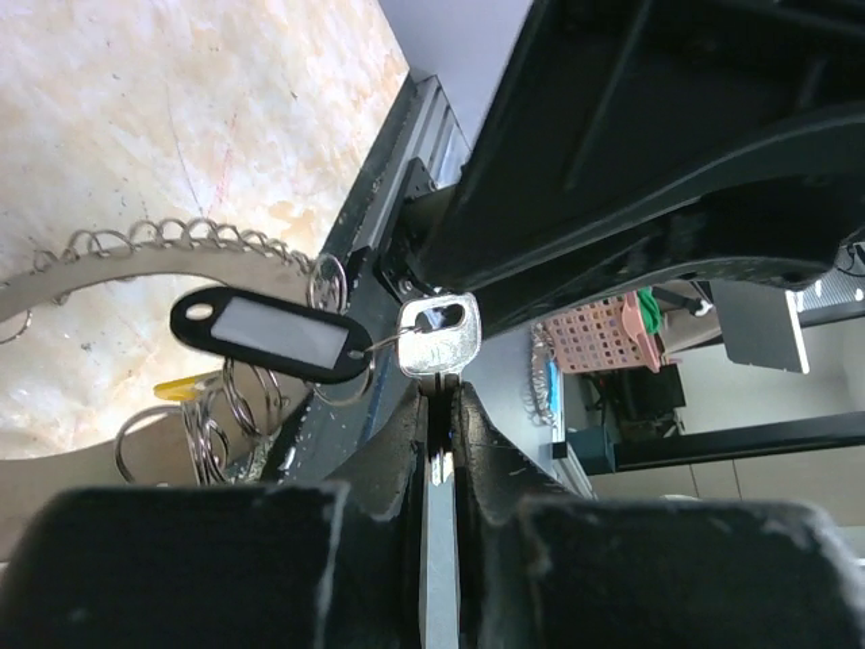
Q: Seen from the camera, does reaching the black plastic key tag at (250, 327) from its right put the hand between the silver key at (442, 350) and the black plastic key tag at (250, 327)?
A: Yes
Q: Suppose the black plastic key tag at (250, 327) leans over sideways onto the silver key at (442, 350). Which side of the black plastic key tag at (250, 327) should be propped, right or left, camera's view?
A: Right
